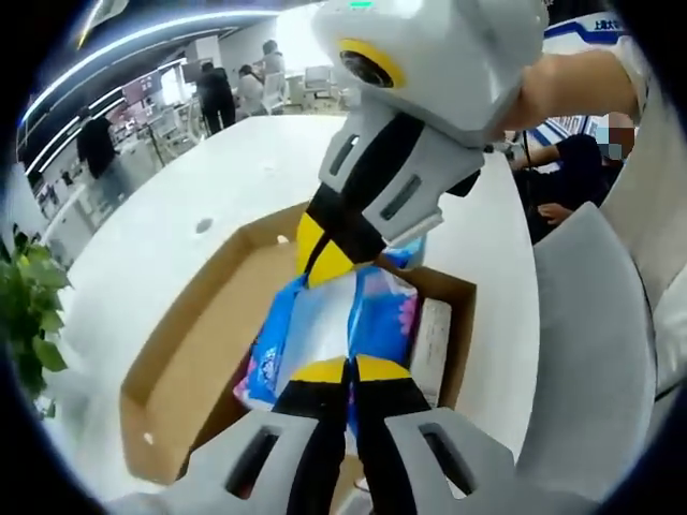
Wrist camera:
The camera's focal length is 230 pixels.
Please determine how far apart the point at column 320, row 90 and the point at column 266, row 147 are. In cm, please. Answer in JSON. -> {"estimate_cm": 428.8}
what depth is the point at column 499, row 357 at
In cm, please. Answer in JSON. -> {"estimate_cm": 21.4}
What's the depth of the point at column 192, row 127 in this frame? In cm, please. Answer in JSON. -> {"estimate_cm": 174.0}
Please estimate how far the point at column 446, row 385 lies from the point at column 192, row 127. In cm, please. Answer in JSON. -> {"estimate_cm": 286.8}
